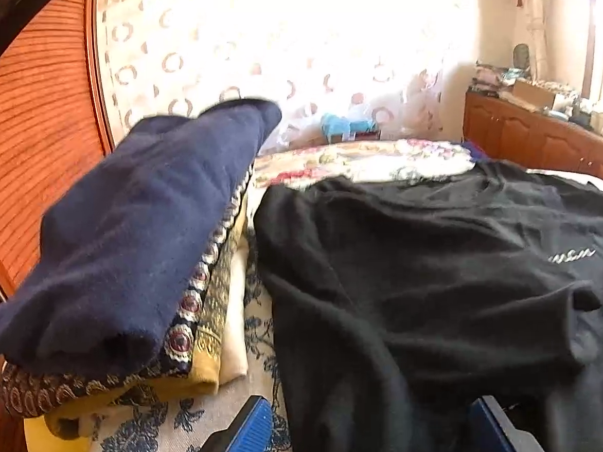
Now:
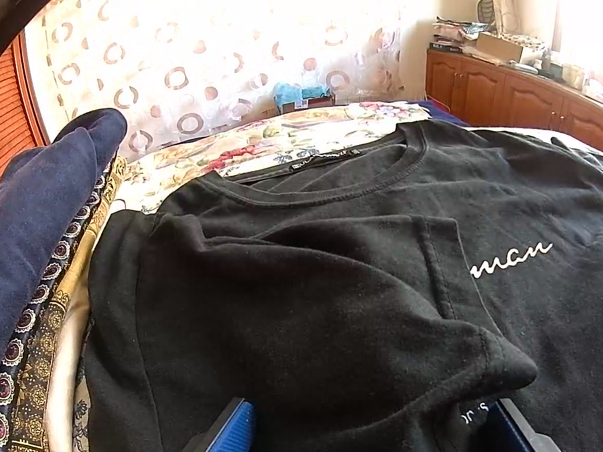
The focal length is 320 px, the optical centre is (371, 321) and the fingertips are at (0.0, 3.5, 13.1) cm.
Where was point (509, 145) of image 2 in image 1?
[559, 185]
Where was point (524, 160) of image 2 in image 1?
[571, 196]
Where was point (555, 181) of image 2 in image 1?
[594, 212]
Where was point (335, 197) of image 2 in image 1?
[453, 206]
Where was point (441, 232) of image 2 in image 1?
[533, 233]
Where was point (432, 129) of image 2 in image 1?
[503, 168]
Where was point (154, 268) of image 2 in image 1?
[335, 225]
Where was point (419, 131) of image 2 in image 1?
[494, 169]
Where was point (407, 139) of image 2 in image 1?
[486, 173]
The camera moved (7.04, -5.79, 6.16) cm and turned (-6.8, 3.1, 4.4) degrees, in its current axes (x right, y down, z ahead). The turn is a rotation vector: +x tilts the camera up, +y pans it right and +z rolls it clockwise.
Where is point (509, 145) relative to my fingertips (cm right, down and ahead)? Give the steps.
In image 1: (559, 185)
Lens distortion: too large to triangulate
Depth ≈ 23.1 cm
Right of the camera ≈ 12.2 cm
Down from the camera ≈ -15.6 cm
Offset = (right, down, depth) − fingertips = (12.2, -15.6, 23.1) − (0.0, 3.5, 13.1) = (12.2, -19.1, 10.0) cm
Would the fingertips close on that exact spot? no
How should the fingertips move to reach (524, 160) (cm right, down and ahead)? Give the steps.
In image 1: (571, 196)
Lens distortion: too large to triangulate
Depth ≈ 21.7 cm
Right of the camera ≈ 12.6 cm
Down from the camera ≈ -13.4 cm
Offset = (right, down, depth) − fingertips = (12.6, -13.4, 21.7) − (0.0, 3.5, 13.1) = (12.6, -16.9, 8.6) cm
Would the fingertips close on that exact spot? no
